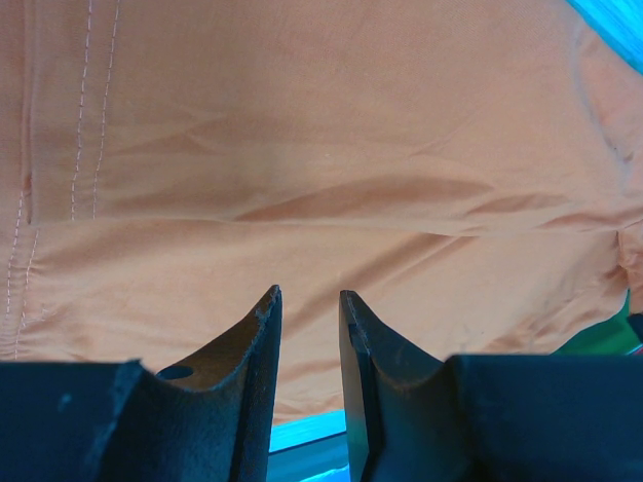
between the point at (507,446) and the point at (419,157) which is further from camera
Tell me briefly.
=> That would be the point at (419,157).
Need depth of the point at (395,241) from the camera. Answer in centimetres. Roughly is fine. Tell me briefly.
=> Around 22 cm.
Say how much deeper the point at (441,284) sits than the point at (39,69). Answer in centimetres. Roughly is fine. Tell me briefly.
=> by 18 cm
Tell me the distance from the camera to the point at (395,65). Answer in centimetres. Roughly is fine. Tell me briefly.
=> 14 cm.
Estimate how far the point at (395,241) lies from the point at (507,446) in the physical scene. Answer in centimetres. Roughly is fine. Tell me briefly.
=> Just about 19 cm.
